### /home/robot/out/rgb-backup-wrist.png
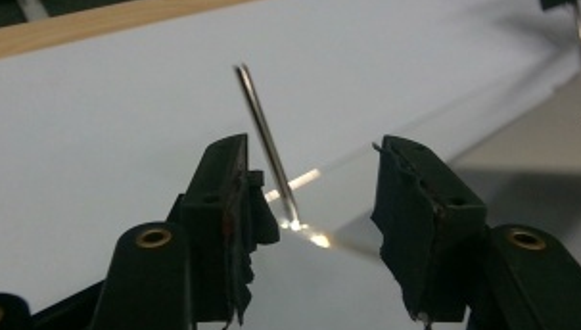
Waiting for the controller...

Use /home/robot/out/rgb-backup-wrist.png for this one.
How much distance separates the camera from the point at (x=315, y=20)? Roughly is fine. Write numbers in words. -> thirty-four centimetres
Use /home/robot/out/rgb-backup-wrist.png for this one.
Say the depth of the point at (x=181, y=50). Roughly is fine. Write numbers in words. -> twenty-nine centimetres
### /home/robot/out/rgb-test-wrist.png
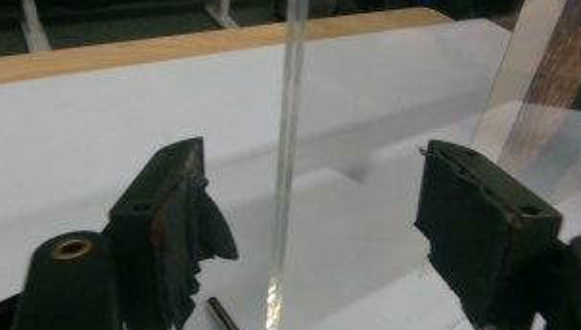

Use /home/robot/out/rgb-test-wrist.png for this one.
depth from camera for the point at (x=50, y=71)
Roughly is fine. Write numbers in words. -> thirty-five centimetres
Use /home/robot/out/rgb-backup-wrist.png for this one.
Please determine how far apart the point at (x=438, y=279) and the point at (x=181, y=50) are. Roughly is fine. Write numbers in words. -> twenty-six centimetres
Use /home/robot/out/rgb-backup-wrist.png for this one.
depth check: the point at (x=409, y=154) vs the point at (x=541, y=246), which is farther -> the point at (x=409, y=154)
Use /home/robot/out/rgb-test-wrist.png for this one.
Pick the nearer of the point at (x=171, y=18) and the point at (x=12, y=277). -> the point at (x=12, y=277)
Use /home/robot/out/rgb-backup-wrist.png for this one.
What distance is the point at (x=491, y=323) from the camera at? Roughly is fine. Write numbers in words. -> seven centimetres
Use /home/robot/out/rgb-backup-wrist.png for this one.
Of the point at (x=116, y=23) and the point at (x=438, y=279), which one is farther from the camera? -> the point at (x=116, y=23)
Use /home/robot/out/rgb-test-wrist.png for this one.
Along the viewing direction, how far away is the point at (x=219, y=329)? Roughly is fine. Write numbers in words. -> nineteen centimetres
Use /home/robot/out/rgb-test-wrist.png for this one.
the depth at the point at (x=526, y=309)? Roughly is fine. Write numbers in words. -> eight centimetres
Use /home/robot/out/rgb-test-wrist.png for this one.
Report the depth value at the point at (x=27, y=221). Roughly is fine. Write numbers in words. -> twenty-two centimetres
